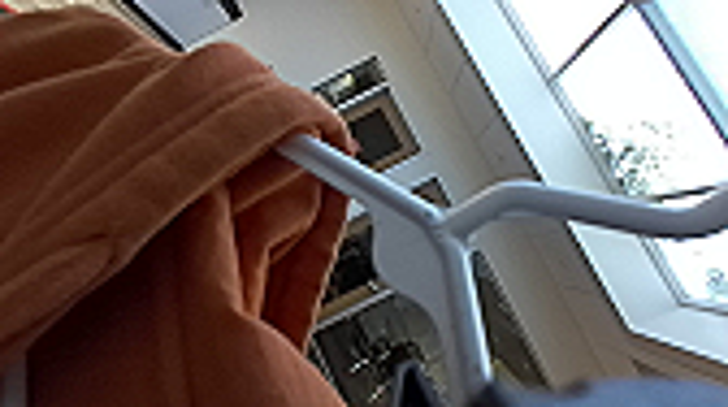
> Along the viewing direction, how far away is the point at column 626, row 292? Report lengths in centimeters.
about 342.1 cm
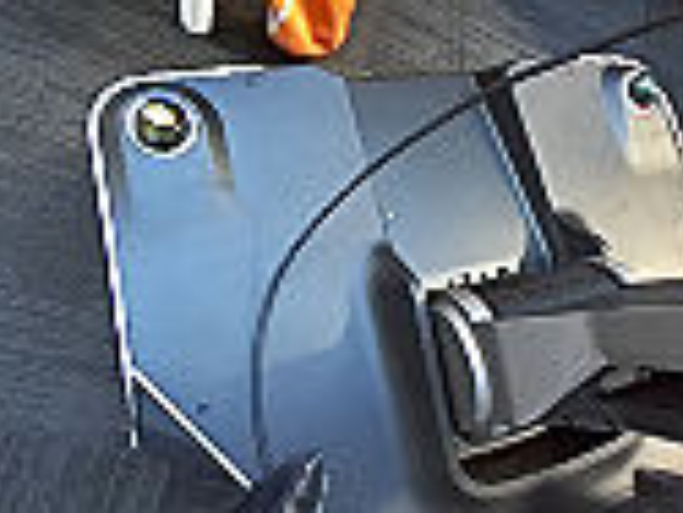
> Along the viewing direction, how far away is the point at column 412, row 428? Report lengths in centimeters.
about 39.0 cm
